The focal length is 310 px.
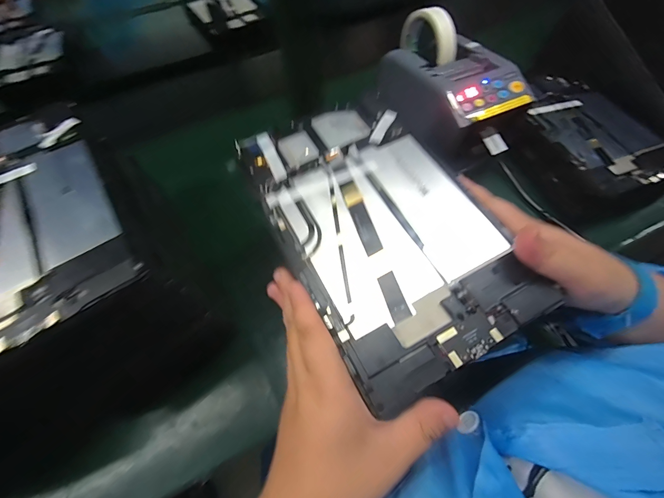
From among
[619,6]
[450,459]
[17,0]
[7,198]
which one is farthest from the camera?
[17,0]

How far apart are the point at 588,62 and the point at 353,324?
0.581m

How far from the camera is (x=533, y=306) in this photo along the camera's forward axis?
0.198 metres

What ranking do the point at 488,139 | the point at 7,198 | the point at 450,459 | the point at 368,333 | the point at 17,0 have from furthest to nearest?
1. the point at 17,0
2. the point at 488,139
3. the point at 7,198
4. the point at 450,459
5. the point at 368,333

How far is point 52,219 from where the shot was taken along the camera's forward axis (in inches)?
9.30

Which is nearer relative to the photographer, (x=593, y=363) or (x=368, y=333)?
(x=368, y=333)

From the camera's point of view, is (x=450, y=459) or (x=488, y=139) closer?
(x=450, y=459)

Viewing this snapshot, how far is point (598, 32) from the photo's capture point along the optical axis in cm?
44.9

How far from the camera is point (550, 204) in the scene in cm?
42.1

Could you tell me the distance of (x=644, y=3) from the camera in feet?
1.316

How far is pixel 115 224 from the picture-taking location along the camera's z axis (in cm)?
22.9

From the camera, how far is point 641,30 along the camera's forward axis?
41.5cm

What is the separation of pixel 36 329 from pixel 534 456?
0.313 m

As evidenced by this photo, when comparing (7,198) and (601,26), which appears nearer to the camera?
(7,198)

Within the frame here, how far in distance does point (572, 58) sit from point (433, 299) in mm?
544

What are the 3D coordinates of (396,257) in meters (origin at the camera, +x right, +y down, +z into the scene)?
(0.045, 0.006, 0.218)

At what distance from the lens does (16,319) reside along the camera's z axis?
0.195 m

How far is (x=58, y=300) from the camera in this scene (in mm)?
199

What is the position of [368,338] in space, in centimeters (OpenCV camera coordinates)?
(2.3, 5.5, 19.2)

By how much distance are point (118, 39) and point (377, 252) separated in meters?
1.447

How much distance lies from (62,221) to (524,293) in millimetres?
334

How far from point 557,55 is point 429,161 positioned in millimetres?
457

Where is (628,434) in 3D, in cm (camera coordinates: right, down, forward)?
(16.4, 10.3, 17.1)
